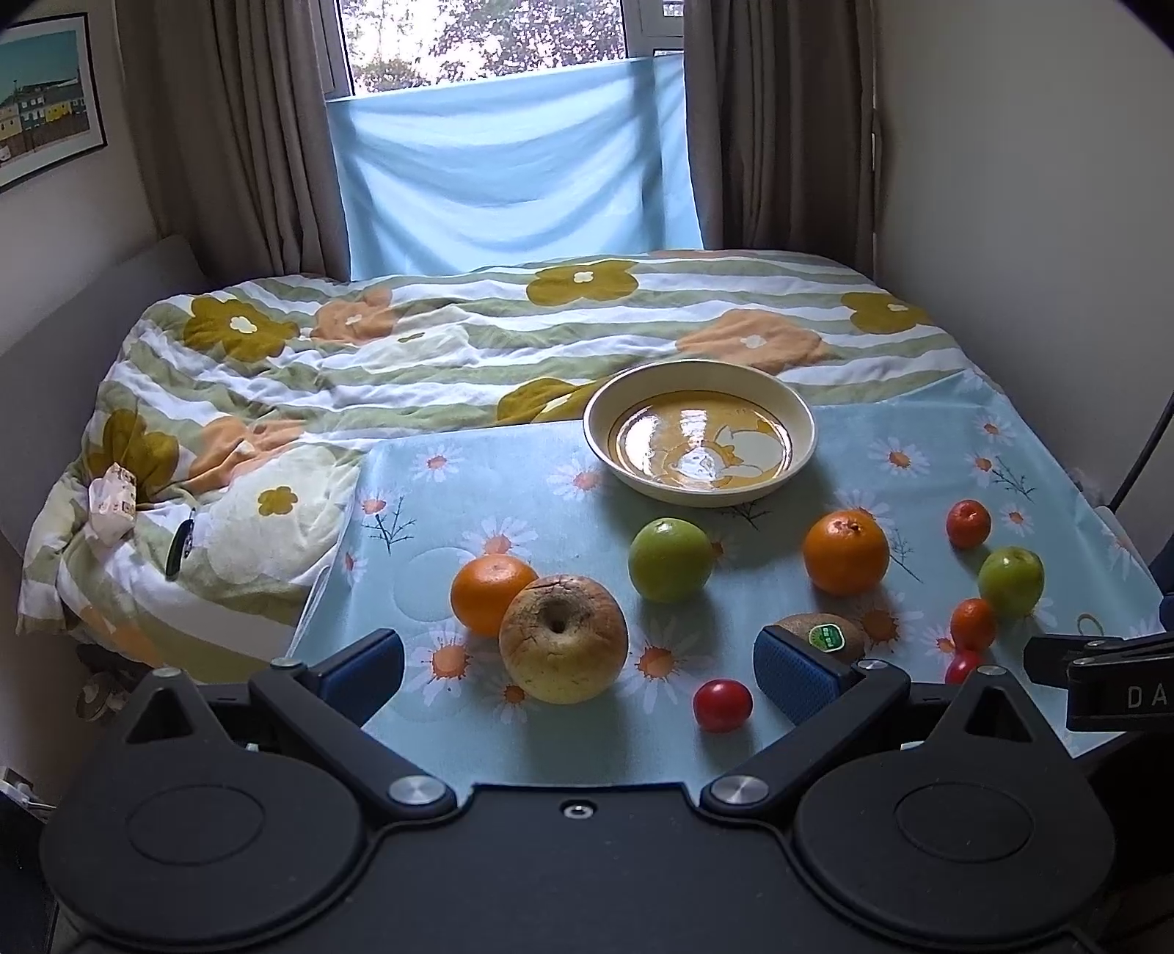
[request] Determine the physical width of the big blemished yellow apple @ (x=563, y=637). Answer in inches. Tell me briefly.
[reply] Width-wise, the big blemished yellow apple @ (x=563, y=637) comes in at 2.7in.
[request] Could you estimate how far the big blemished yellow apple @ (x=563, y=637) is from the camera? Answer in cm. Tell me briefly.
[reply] Along the camera's viewing axis, the big blemished yellow apple @ (x=563, y=637) is 27.9cm out.
